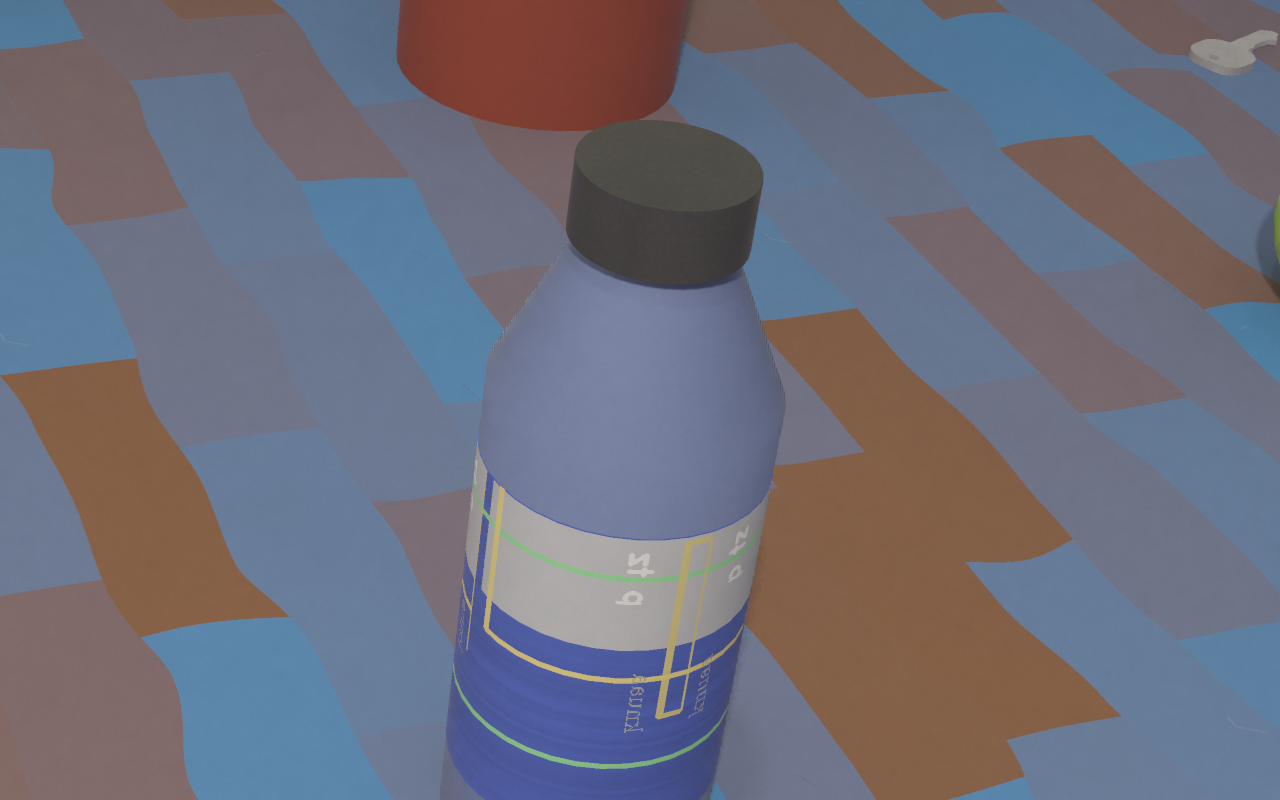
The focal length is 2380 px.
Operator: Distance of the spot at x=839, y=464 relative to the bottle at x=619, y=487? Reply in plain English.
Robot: distance from the bottle at x=619, y=487 to the spot at x=839, y=464 is roughly 182 mm
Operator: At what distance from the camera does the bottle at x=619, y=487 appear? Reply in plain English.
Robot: From the viewpoint of this photo, the bottle at x=619, y=487 is 377 mm away.
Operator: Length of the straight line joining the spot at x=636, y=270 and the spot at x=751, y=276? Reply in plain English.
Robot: The spot at x=636, y=270 and the spot at x=751, y=276 are 254 mm apart.
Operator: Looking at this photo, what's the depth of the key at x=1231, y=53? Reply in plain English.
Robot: Judging by eye, the key at x=1231, y=53 is 775 mm from the camera.
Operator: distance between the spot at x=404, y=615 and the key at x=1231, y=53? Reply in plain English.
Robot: distance from the spot at x=404, y=615 to the key at x=1231, y=53 is roughly 407 mm
